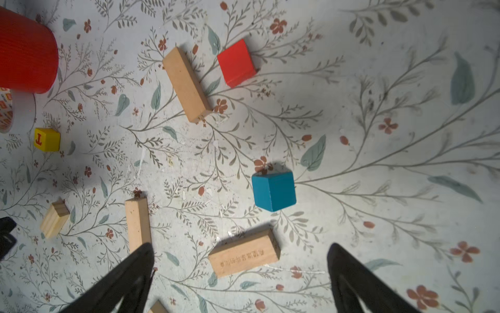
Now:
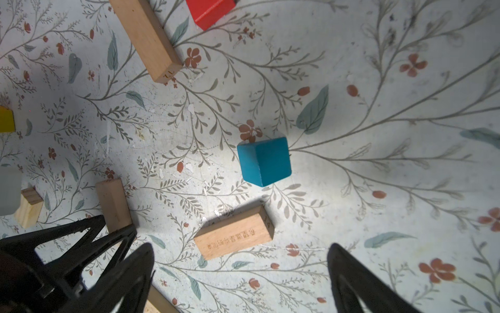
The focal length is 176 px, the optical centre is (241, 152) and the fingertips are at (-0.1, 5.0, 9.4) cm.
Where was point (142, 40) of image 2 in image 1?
[184, 91]
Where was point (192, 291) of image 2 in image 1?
[199, 311]
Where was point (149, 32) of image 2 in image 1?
[191, 86]
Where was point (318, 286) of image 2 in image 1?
[319, 309]
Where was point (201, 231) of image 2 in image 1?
[215, 250]
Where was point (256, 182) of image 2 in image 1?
[267, 207]
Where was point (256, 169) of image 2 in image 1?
[267, 197]
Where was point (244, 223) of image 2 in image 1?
[255, 243]
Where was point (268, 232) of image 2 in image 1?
[275, 253]
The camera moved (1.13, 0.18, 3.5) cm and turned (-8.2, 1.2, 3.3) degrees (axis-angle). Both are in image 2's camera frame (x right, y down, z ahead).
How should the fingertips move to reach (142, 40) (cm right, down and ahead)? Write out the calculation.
Same point in image 1: (184, 91)
Lens distortion: small
Corrected for the turn = (184, 91) rotated by (8.2, -1.2, -3.3) degrees = (172, 64)
Disparity in x = 172 - 142 = 30 px
Pixels from centre = 172 - 241 = -69 px
Depth = (focal length × move right - pixels from centre × move ahead) / disparity = (176 × 1.13 - (-69) × 3.5) / 30 = (198.88 - (-241.5)) / 30 = 440.38 / 30 = 14.7 cm
Right of the camera ≈ -8.2 cm
Down from the camera ≈ -8.8 cm
From the fingertips = (right, down, depth) - fingertips = (-8.2, -8.8, 14.7) - (-0.1, 5.0, 9.4) = (-8.1, -13.8, 5.3) cm
Would closing now pinch that exact spot? no
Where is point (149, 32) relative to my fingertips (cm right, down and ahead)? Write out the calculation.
Same point in image 1: (191, 86)
Lens distortion: small
Corrected for the turn = (191, 86) rotated by (8.2, -1.2, -3.3) degrees = (179, 58)
Disparity in x = 179 - 149 = 30 px
Pixels from centre = 179 - 241 = -62 px
Depth = (focal length × move right - pixels from centre × move ahead) / disparity = (176 × 1.13 - (-62) × 3.5) / 30 = (198.88 - (-217)) / 30 = 415.88 / 30 = 13.9 cm
Right of the camera ≈ -7.2 cm
Down from the camera ≈ -8.9 cm
From the fingertips = (right, down, depth) - fingertips = (-7.2, -8.9, 13.9) - (-0.1, 5.0, 9.4) = (-7.1, -13.9, 4.5) cm
Would closing now pinch that exact spot? no
